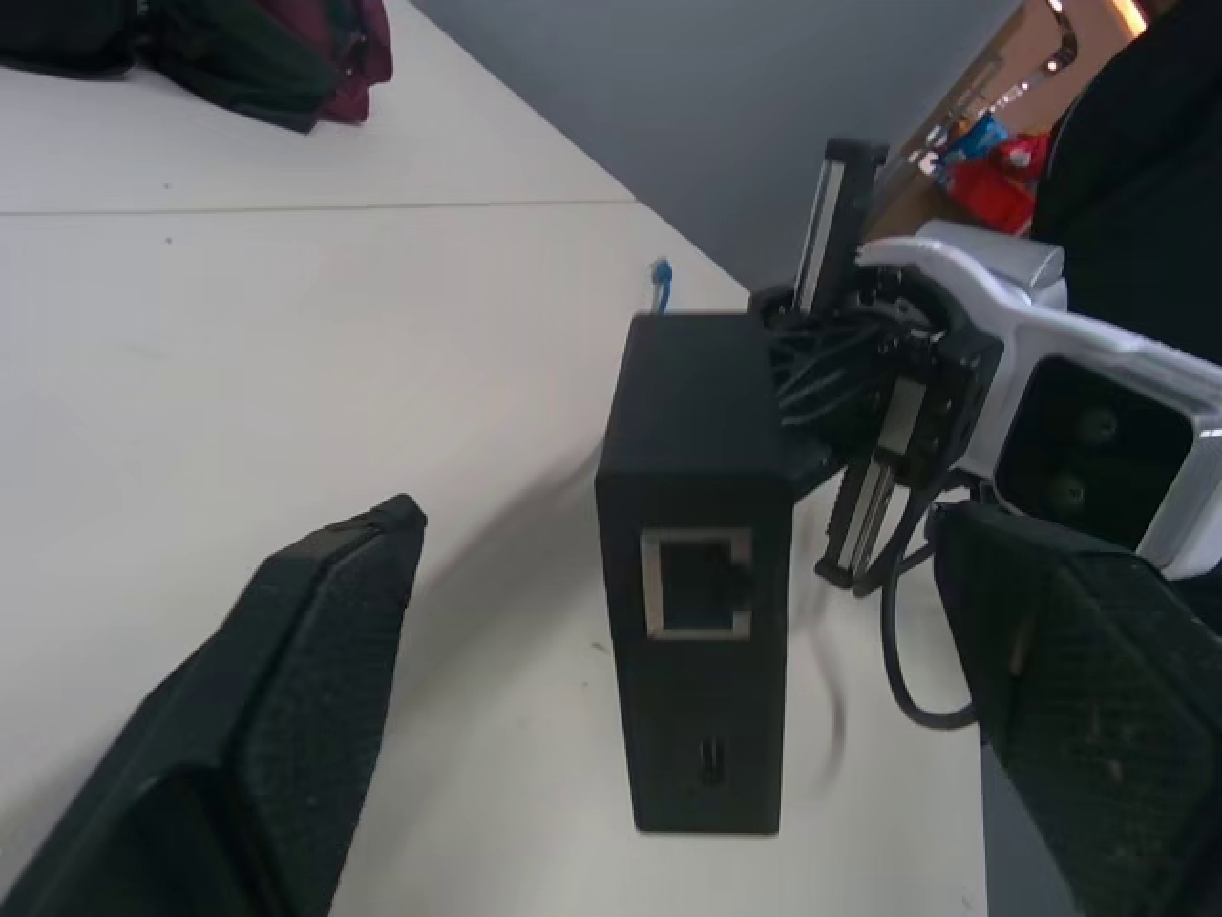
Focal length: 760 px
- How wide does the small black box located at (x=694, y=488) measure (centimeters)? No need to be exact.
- 2 centimeters
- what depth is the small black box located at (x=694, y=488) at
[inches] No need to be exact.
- 3 inches
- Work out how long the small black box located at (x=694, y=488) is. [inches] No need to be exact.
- 3 inches
